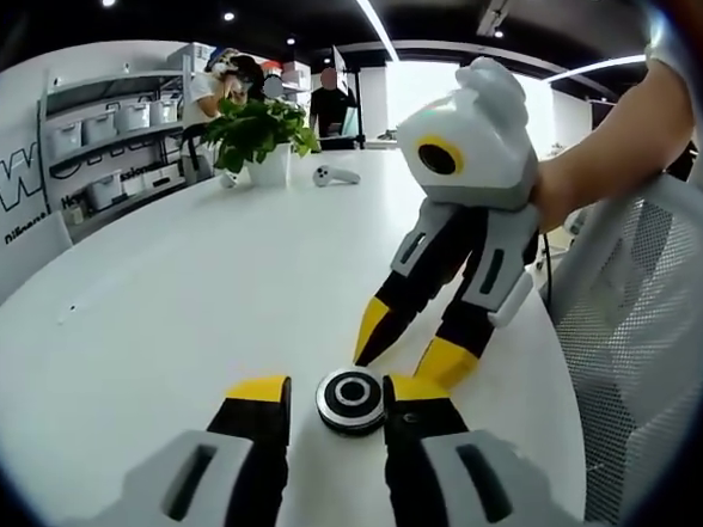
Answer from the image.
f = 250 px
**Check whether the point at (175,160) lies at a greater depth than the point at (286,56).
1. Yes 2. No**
2. No

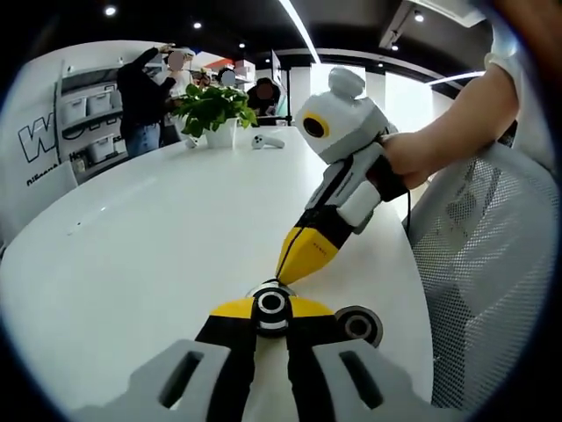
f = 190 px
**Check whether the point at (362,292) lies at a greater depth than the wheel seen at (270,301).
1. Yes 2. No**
1. Yes

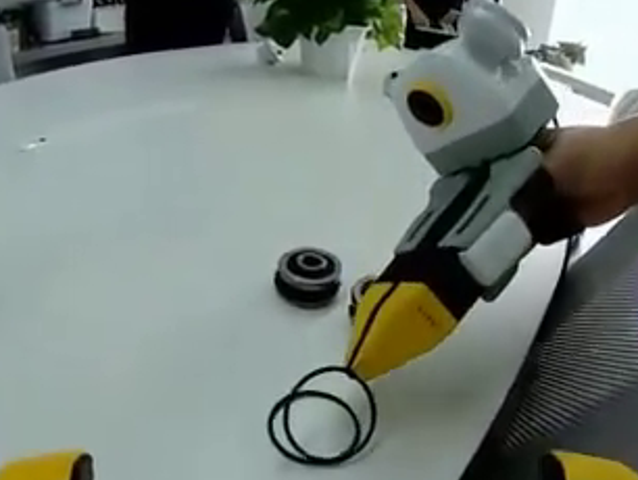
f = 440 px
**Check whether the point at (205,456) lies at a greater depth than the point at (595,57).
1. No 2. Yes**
1. No

